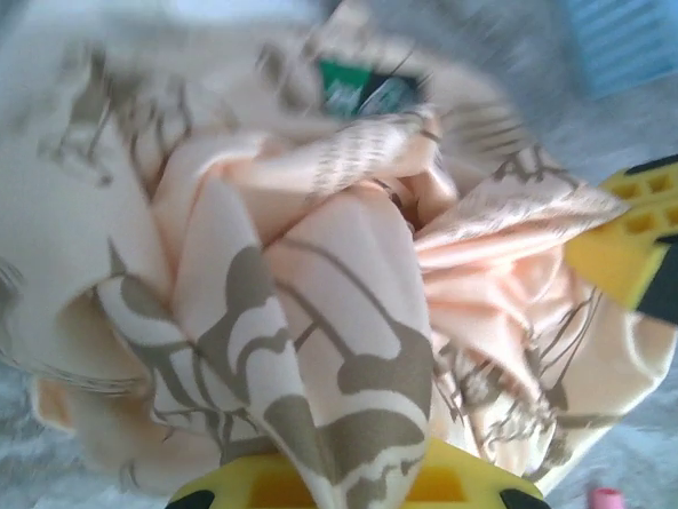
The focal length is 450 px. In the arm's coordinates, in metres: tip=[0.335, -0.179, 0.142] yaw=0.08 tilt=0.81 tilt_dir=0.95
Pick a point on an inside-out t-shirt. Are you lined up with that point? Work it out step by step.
Inside-out t-shirt: pixel (319, 332)
Going straight down, the gripper lands at: (191, 386)
Gap right in the image ≈ -0.013 m (measured in the arm's xy plane; from this camera angle, the point appears right of the landing spot)
Gap up in the image ≈ 0.023 m
Image right, in the arm's axes = (cos(yaw), sin(yaw)) = (cos(0.08), sin(0.08)) = (0.997, 0.080)
Image up, in the arm's axes = (-sin(yaw), cos(yaw)) = (-0.080, 0.997)
Move = gap right × image right + gap up × image up = -0.013 × (0.997, 0.080) + 0.023 × (-0.080, 0.997) = (-0.015, 0.022) m
Target = tip + move = (0.335, -0.179) + (-0.015, 0.022) = (0.320, -0.157) m
Distance to move = √((-0.015)² + 0.022²) = 0.027 m
Lined up (within 0.02 m)? 0.027 ≥ 0.02, so no
